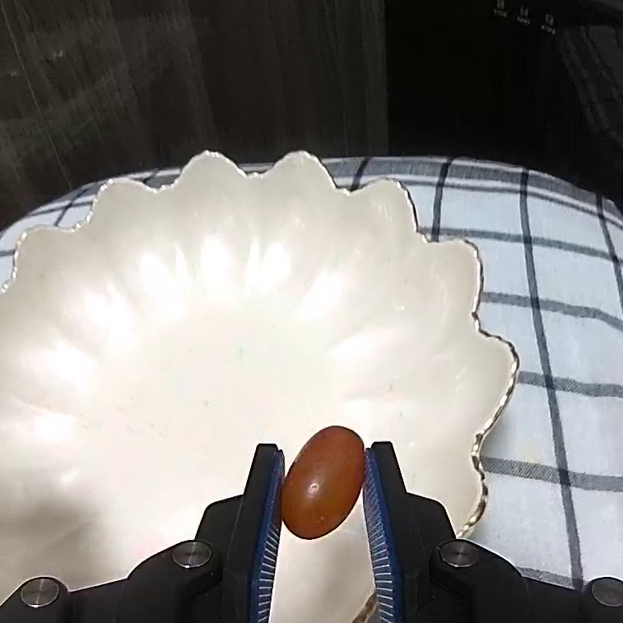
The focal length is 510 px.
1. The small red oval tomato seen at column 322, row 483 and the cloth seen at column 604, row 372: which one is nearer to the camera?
I'd say the small red oval tomato.
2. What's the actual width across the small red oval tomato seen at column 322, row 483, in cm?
About 1.7 centimetres, judging by the image.
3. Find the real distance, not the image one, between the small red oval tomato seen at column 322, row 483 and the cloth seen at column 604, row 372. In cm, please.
roughly 20.8 centimetres
